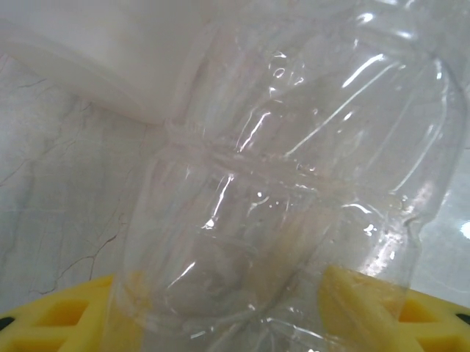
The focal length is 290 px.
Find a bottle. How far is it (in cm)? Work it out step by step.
Location: (317, 125)
Edge pixels: (168, 145), (419, 228)
Span in pixels = sqrt((419 - 168)**2 + (228 - 145)**2) = 264 px
True span ~ 9.9 cm
Distance = focal length * true span / span in pixels = 290 * 9.9 / 264 = 10.9 cm
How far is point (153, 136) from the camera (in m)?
0.116
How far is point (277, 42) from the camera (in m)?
0.119
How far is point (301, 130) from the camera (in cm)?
11.0
